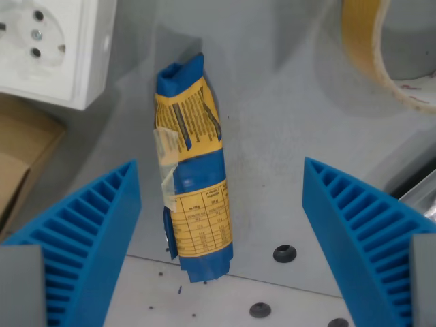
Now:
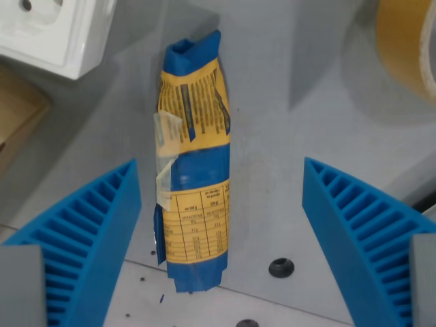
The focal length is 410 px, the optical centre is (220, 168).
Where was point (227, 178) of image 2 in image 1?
[224, 178]
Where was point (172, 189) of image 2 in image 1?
[176, 193]
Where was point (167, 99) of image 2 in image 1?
[162, 117]
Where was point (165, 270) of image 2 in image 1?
[178, 264]
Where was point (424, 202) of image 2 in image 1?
[408, 183]
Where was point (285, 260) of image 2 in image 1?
[287, 247]
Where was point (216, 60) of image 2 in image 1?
[202, 78]
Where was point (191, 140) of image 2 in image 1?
[188, 149]
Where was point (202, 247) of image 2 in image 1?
[208, 241]
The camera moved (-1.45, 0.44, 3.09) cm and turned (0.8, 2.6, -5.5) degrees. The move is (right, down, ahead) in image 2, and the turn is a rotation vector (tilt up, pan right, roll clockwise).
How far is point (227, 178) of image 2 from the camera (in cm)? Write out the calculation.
In image 1: (224, 178)
Lens distortion: small
Corrected for the turn = (224, 178) rotated by (-0.8, -2.6, 5.5) degrees = (204, 183)
Parallax in x = 204 - 227 = -23 px
Pixels from centre = 204 - 220 = -16 px
Depth = (focal length * move right - pixels from centre * move ahead) / parallax = (410 * (-1.45) - (-16) * 3.09) / (-23) = (-594.5 - (-49.44)) / (-23) = -545.06 / (-23) = 23.7 cm
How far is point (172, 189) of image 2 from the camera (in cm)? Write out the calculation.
In image 1: (176, 193)
Lens distortion: small
Corrected for the turn = (176, 193) rotated by (-0.8, -2.6, 5.5) degrees = (155, 194)
Parallax in x = 155 - 172 = -17 px
Pixels from centre = 155 - 220 = -65 px
Depth = (focal length * move right - pixels from centre * move ahead) / parallax = (410 * (-1.45) - (-65) * 3.09) / (-17) = (-594.5 - (-200.85)) / (-17) = -393.65 / (-17) = 23.2 cm
